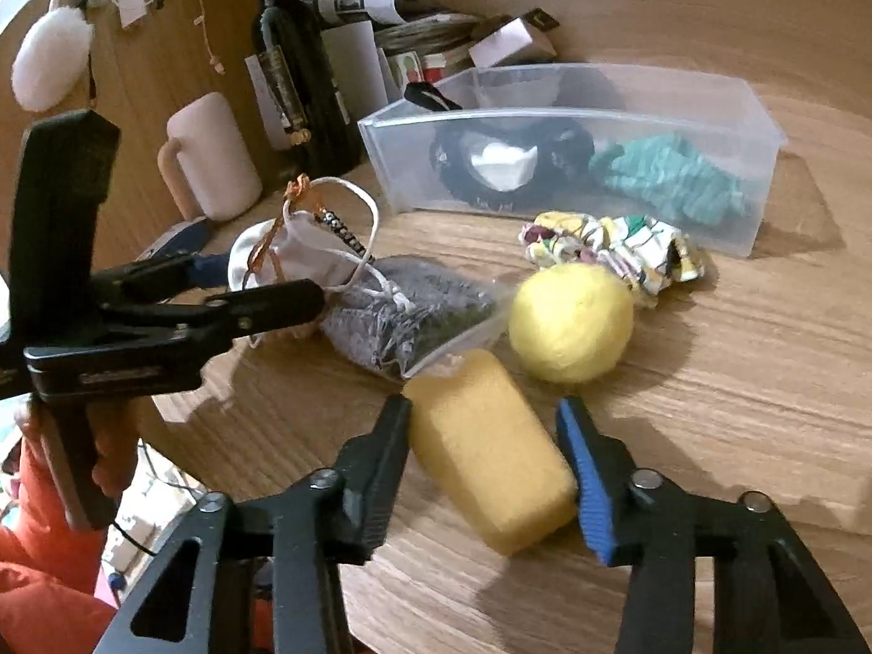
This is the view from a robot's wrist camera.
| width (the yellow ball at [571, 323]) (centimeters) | 4.6 |
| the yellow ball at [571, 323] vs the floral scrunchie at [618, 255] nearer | yellow ball |
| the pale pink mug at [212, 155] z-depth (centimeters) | 32.0 |
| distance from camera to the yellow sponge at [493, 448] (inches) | 4.0 |
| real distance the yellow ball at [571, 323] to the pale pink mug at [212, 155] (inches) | 16.5 |
